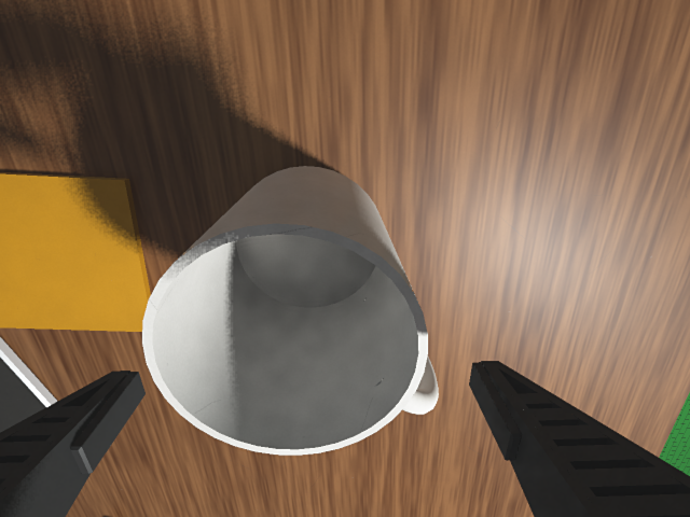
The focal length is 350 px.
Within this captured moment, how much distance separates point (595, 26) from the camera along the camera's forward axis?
0.545ft

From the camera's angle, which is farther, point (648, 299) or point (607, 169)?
point (648, 299)

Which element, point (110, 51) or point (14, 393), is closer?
point (110, 51)

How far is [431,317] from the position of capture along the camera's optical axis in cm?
22.9

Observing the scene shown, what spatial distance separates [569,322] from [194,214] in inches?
9.83

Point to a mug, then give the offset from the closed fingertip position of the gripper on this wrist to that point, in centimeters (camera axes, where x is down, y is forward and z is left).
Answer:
[291, 321], offset (0.4, 10.6, 2.1)

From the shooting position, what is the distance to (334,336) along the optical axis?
0.611 ft

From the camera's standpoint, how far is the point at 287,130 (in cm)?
18.0

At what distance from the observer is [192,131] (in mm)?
179

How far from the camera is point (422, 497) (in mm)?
302

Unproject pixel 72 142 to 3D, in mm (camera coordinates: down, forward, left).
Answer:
(-60, 180, 141)

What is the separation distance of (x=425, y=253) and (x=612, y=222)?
0.369 ft

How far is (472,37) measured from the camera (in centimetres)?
16.6

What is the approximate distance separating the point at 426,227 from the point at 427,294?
1.78 inches

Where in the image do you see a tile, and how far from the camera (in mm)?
[70,254], 199 mm

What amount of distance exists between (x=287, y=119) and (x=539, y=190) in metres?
0.15

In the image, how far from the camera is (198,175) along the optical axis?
0.19 metres

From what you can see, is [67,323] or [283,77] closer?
[283,77]

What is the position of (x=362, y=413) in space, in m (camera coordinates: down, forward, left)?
(0.059, 0.132, -0.007)
